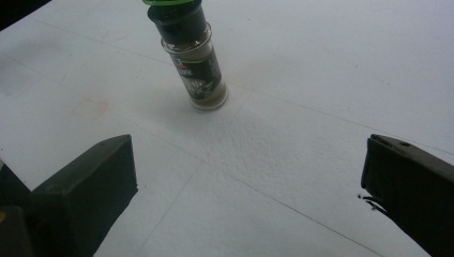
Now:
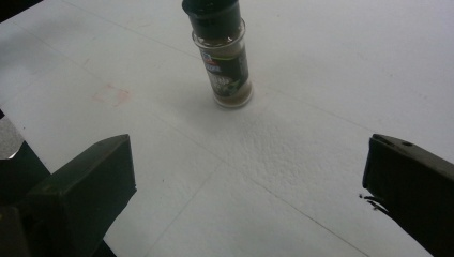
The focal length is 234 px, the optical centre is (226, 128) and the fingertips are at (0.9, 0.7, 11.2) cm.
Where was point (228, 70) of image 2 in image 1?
[200, 73]
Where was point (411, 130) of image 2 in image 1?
[378, 115]
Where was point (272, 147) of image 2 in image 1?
[249, 143]
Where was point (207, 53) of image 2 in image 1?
[177, 57]
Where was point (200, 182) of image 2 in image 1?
[182, 184]
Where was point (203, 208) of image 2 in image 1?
[187, 209]
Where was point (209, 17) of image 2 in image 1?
[174, 23]
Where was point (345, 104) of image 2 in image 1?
[316, 96]
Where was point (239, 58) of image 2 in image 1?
[209, 60]
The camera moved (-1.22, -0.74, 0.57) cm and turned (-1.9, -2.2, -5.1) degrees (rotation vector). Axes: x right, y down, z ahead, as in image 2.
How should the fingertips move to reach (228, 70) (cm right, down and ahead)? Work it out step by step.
Match in image 1: (200, 73)
Lens distortion: small
With the camera's turn undone = (200, 73) rotated by (1.9, 2.2, 5.1) degrees = (214, 63)
Shift in x = 214 - 228 = -14 px
Pixels from centre = 214 - 226 = -12 px
Depth = (focal length * move right - pixels from centre * move ahead) / shift = (234 * (-1.22) - (-12) * 0.57) / (-14) = (-285.48 - (-6.84)) / (-14) = -278.64 / (-14) = 19.9 cm
Right of the camera = (x - centre x) * depth / focal length = (228 - 226) * 19.9 / 234 = 0.2 cm
Down from the camera = (y - centre y) * depth / focal length = (70 - 128) * 19.9 / 234 = -4.9 cm
From the fingertips = (right, down, depth) - fingertips = (0.2, -4.9, 19.9) - (0.9, 0.7, 11.2) = (-0.7, -5.6, 8.7) cm
Between the fingers? no
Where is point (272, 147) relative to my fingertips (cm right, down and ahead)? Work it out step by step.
Match in image 1: (249, 143)
Lens distortion: small
With the camera's turn undone = (249, 143) rotated by (1.9, 2.2, 5.1) degrees = (257, 138)
Shift in x = 257 - 272 = -15 px
Pixels from centre = 257 - 226 = 31 px
Depth = (focal length * move right - pixels from centre * move ahead) / shift = (234 * (-1.22) - 31 * 0.57) / (-15) = (-285.48 - 17.67) / (-15) = -303.15 / (-15) = 20.2 cm
Right of the camera = (x - centre x) * depth / focal length = (272 - 226) * 20.2 / 234 = 4.0 cm
Down from the camera = (y - centre y) * depth / focal length = (147 - 128) * 20.2 / 234 = 1.6 cm
From the fingertips = (right, down, depth) - fingertips = (4.0, 1.6, 20.2) - (0.9, 0.7, 11.2) = (3.1, 0.9, 9.0) cm
Between the fingers? no
